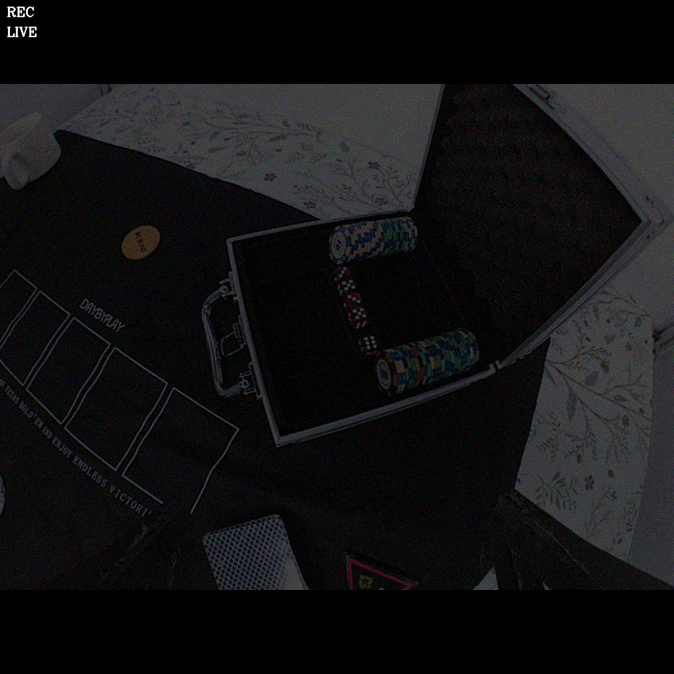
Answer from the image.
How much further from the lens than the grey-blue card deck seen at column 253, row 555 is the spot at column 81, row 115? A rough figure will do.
~260 mm
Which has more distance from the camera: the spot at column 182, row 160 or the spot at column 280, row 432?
the spot at column 182, row 160
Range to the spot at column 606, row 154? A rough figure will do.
~141 mm
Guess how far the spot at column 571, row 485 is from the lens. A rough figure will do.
~295 mm
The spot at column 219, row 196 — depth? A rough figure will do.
~401 mm
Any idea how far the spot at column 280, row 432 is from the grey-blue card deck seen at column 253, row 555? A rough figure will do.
~99 mm
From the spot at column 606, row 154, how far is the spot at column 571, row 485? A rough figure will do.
~312 mm
